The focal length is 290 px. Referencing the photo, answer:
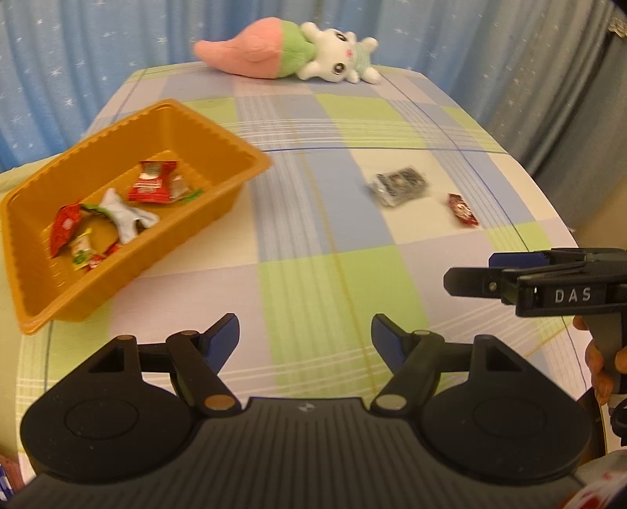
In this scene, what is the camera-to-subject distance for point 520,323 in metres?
0.263

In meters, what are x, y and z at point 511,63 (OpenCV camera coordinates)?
(0.817, -0.738, 0.771)

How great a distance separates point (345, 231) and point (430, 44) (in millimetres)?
861

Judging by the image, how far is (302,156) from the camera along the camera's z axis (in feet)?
1.247

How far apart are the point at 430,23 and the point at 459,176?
59.3 centimetres

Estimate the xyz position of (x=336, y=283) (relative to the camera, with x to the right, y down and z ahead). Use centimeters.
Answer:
(2.8, 3.3, 27.3)

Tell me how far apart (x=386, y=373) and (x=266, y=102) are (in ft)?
1.477

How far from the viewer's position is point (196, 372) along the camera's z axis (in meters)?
0.072

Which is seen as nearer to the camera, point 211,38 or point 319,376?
point 319,376

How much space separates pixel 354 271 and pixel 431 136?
0.336 meters

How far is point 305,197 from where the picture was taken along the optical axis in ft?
1.097

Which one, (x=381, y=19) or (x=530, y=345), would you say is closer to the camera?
(x=530, y=345)

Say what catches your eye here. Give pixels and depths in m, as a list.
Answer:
- orange tray [239, 147]: 0.278 m
- red wrapped candy [463, 210]: 0.339 m
- dark snack packet [400, 187]: 0.337 m
- red packet [151, 184]: 0.284 m

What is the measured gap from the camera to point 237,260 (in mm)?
275

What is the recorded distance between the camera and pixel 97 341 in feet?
0.671

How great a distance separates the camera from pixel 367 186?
0.361 meters

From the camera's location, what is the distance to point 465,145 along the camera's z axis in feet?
1.550

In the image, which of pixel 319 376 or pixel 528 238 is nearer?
pixel 319 376
